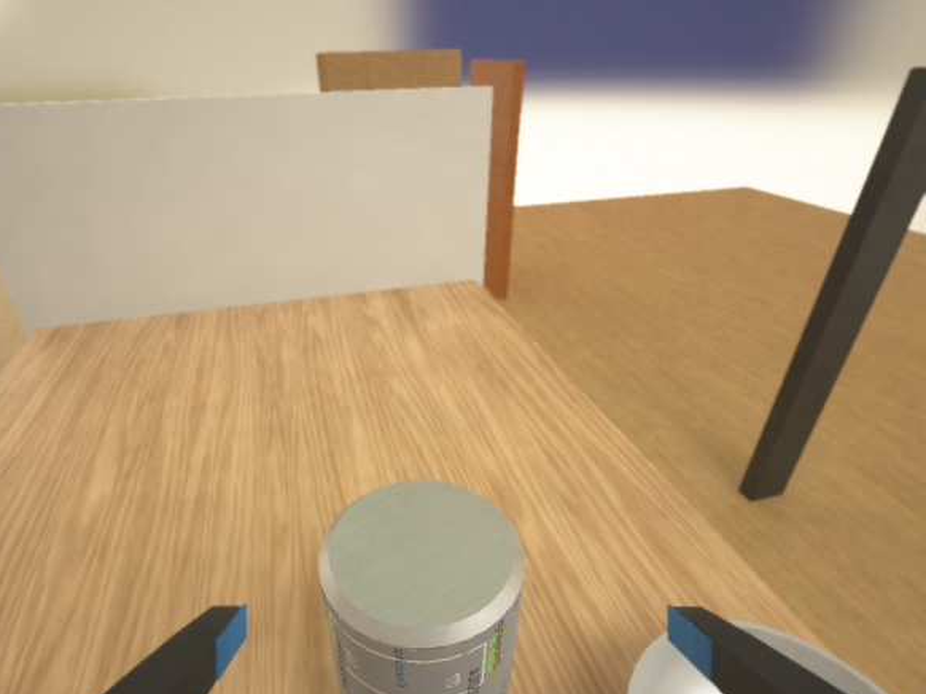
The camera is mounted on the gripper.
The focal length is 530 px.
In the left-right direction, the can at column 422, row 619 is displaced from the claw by 0.007 m left.
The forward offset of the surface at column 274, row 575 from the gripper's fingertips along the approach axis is 0.197 m.
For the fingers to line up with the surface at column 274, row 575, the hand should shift 0.091 m left.
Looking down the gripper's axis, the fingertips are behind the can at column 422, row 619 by 0.049 m.
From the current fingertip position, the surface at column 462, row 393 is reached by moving 0.035 m right, 0.042 m up and 0.355 m forward.
